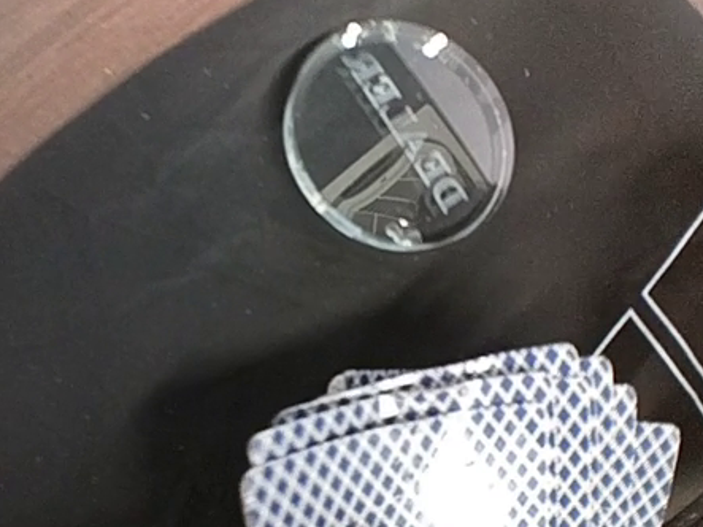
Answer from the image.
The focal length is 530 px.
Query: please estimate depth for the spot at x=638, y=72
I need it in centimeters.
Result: Roughly 15.1 cm.
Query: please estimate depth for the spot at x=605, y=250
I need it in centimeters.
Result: Roughly 14.2 cm.
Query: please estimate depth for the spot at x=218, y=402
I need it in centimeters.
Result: Roughly 11.7 cm.
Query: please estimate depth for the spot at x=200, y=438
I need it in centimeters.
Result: Roughly 11.4 cm.
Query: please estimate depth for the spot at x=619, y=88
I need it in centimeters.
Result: Roughly 15.0 cm.
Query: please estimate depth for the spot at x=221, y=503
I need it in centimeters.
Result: Roughly 11.2 cm.
